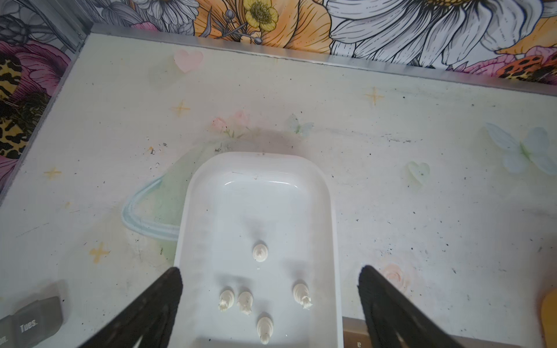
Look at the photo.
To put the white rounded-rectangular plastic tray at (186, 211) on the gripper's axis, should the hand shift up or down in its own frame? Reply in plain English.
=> For pointing at the white rounded-rectangular plastic tray at (186, 211), the required vertical shift in the gripper's frame is down.
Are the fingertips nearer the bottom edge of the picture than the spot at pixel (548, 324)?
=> No.
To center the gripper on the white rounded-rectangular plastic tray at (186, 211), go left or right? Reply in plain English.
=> To grasp the white rounded-rectangular plastic tray at (186, 211), the jaws have to slide left.
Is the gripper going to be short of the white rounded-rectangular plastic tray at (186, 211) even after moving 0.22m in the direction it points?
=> No
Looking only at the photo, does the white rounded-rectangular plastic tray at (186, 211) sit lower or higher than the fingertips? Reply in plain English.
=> In the photo, the white rounded-rectangular plastic tray at (186, 211) appears higher than the fingertips.
